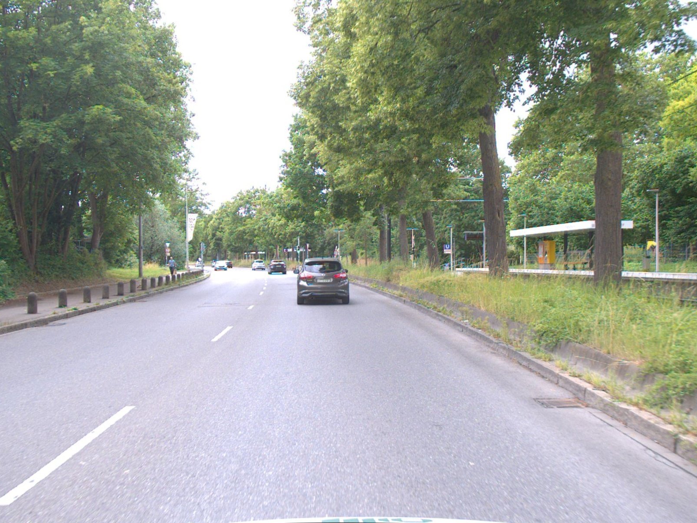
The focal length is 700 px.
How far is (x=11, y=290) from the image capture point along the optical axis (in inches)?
984

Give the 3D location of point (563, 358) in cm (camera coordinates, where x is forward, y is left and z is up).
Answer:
(926, -282, -120)

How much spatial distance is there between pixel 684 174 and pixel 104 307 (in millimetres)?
35923

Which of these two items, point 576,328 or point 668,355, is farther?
point 576,328

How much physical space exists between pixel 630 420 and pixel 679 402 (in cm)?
49

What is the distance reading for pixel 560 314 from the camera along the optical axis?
1074 centimetres

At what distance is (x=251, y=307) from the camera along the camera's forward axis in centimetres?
2286

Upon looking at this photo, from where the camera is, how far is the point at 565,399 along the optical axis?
8.02 m

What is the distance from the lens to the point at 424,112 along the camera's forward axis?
1383cm

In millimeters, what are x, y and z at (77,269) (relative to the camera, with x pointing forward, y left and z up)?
(36746, 14235, -387)

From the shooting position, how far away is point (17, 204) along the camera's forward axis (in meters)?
29.4

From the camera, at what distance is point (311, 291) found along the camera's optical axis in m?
22.7

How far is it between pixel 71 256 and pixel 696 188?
35.3 meters

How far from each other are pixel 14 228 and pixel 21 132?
391 cm

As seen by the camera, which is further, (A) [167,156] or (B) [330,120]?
(A) [167,156]

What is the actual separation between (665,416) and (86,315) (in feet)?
61.0

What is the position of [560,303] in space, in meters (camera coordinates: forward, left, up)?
(12.29, -3.69, -0.70)

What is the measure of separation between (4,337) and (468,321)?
10209mm

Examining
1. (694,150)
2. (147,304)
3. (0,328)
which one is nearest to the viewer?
(0,328)

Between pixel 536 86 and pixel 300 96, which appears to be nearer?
pixel 536 86

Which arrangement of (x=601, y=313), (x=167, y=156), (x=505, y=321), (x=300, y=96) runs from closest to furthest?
(x=601, y=313)
(x=505, y=321)
(x=300, y=96)
(x=167, y=156)

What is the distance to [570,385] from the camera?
857 cm

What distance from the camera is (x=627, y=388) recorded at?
292 inches
